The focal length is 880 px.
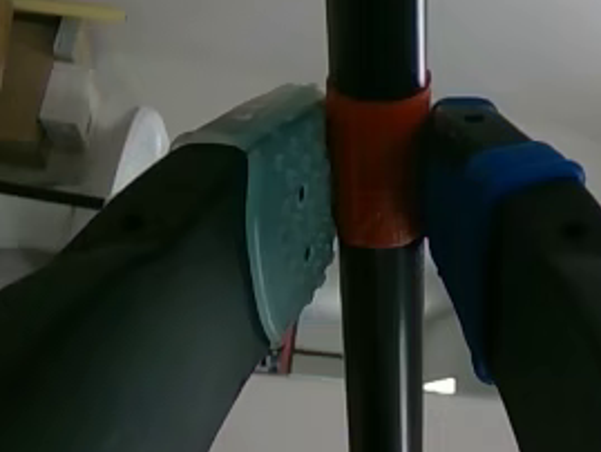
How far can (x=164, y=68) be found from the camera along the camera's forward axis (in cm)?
256.7

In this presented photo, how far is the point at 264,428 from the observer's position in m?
2.426

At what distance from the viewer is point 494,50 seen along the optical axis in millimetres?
2191

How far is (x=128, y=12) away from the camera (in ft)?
7.606

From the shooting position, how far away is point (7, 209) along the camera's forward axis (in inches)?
83.46

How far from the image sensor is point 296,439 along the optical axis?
7.965ft
